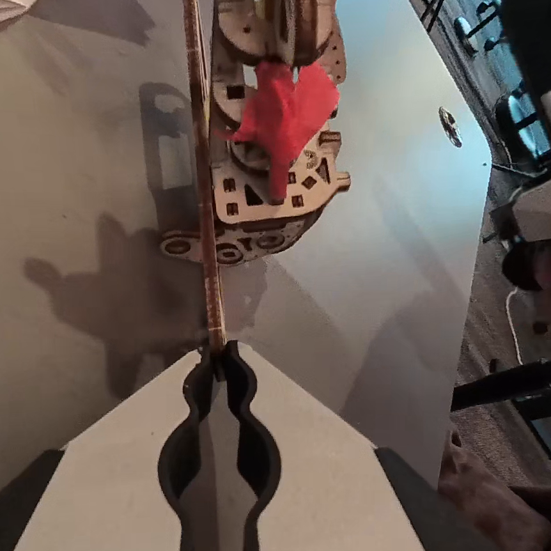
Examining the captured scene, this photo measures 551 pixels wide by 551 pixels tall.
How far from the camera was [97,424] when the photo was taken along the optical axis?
0.095 meters

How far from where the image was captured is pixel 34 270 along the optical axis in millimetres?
140

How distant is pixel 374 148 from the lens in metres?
0.344

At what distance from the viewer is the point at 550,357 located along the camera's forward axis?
2661 mm

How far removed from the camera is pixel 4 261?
0.134 m

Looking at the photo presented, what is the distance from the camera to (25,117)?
16.2 cm

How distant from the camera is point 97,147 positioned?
0.584ft

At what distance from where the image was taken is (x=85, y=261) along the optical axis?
15.3cm
